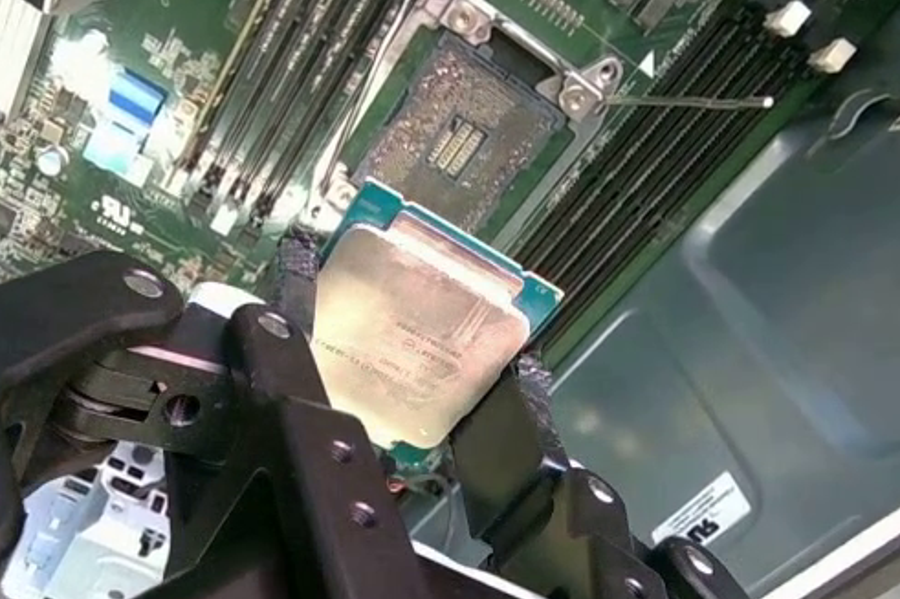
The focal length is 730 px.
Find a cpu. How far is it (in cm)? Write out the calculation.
Position in the image: (424, 314)
Endpoints: (317, 272), (493, 382)
Apparent size = √((493 - 317)² + (382 - 272)²) = 208 px
True size ≈ 4.2 cm
Distance from the camera = focal length · true size / apparent size = 730 · 4.2 / 208 = 14.7 cm
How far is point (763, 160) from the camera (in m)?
0.252
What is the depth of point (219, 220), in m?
0.255
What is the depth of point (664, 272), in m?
0.272
